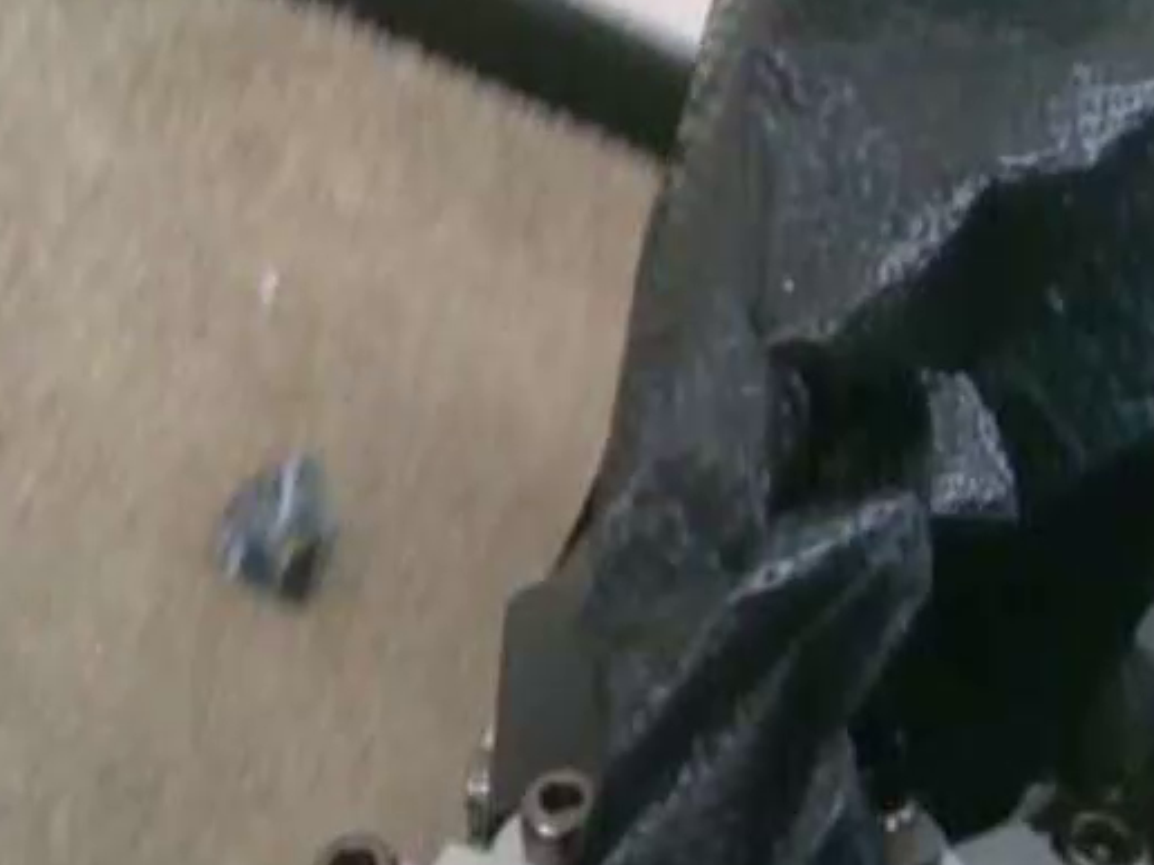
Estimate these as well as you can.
The estimated width of the small plastic scrap located at <278, 526> is 37 millimetres.
